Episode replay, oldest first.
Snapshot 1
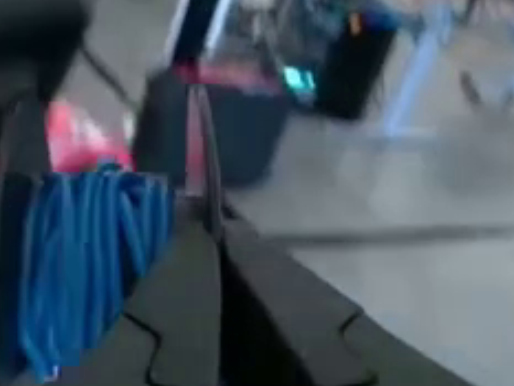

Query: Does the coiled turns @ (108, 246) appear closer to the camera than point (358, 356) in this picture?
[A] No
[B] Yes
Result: [A] No
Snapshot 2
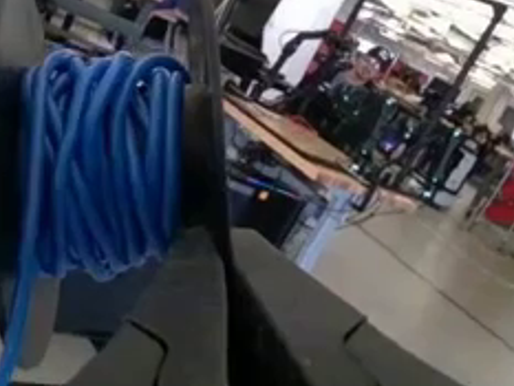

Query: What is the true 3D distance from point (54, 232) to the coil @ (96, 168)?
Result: 13 mm.
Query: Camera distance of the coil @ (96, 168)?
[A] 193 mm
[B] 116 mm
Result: [B] 116 mm
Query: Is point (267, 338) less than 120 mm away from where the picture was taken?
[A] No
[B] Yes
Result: [B] Yes
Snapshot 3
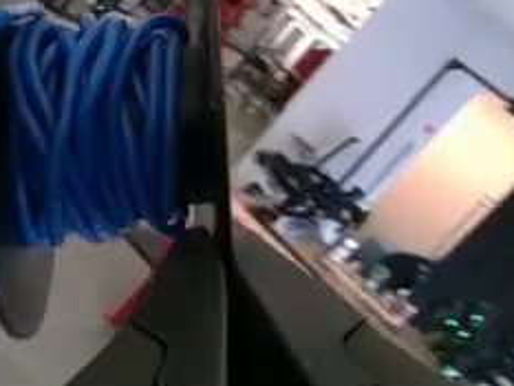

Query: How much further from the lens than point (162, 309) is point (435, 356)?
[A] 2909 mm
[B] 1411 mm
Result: [A] 2909 mm
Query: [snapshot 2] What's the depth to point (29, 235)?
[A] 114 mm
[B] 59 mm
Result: [A] 114 mm
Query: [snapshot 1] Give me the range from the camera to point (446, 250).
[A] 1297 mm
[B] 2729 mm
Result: [B] 2729 mm
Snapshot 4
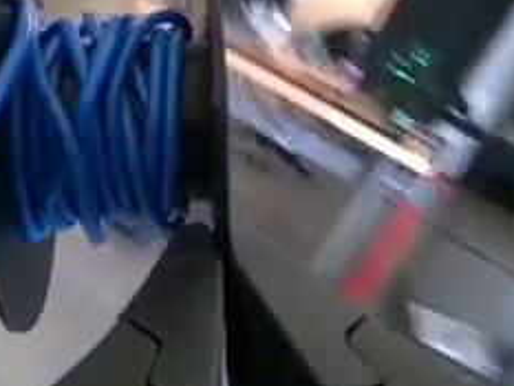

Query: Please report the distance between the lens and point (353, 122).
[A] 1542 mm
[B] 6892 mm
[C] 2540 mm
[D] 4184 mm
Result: [C] 2540 mm
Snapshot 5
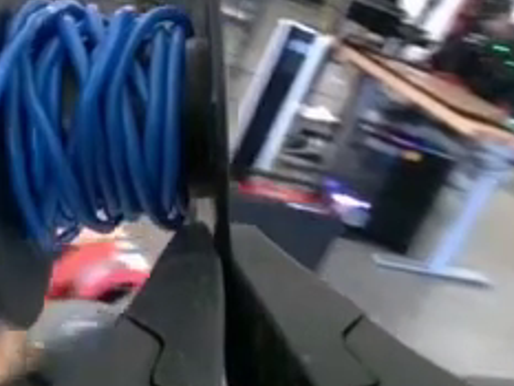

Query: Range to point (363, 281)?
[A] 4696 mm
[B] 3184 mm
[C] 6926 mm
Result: [B] 3184 mm
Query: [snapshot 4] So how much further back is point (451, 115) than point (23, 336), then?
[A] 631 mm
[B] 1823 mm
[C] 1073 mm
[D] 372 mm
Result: [C] 1073 mm
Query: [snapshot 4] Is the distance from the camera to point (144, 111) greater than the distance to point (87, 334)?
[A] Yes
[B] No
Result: [B] No
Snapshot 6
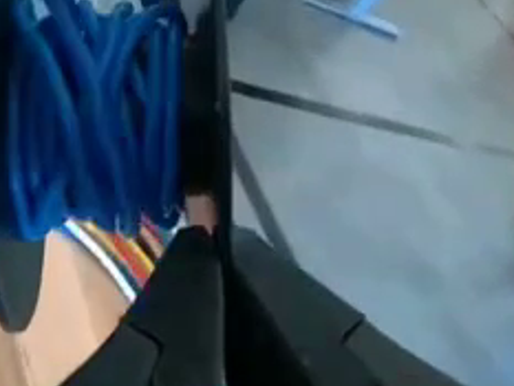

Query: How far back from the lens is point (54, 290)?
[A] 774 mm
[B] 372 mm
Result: [B] 372 mm
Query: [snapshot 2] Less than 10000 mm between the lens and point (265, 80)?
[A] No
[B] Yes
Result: [B] Yes
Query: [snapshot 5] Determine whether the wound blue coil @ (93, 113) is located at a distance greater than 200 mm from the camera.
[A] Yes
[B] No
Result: [B] No
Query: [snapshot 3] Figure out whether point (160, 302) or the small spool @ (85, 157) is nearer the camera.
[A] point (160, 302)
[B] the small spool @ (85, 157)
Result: [A] point (160, 302)
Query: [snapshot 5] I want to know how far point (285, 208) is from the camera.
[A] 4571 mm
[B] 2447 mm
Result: [B] 2447 mm
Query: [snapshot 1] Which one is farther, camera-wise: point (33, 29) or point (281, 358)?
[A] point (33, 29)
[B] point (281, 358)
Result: [A] point (33, 29)
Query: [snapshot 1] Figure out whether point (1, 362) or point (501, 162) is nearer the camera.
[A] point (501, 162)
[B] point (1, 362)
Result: [B] point (1, 362)
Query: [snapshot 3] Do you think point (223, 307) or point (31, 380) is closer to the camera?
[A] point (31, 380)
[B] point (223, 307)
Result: [B] point (223, 307)
